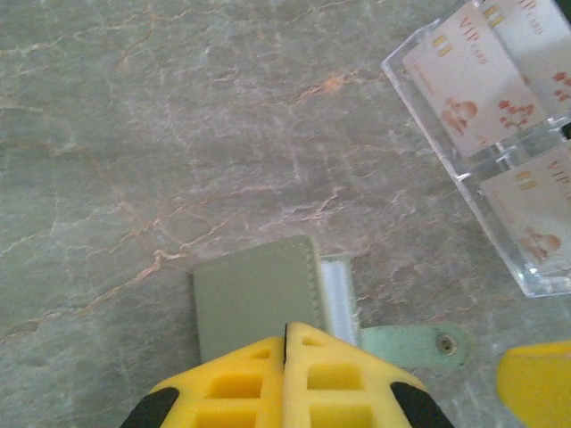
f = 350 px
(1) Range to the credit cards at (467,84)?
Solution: Roughly 23.0 cm.
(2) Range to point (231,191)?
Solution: Roughly 18.6 cm.
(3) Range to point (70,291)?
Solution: Roughly 14.9 cm.
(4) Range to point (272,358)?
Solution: Roughly 7.5 cm.
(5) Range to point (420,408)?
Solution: Roughly 5.5 cm.
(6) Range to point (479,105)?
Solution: Roughly 23.1 cm.
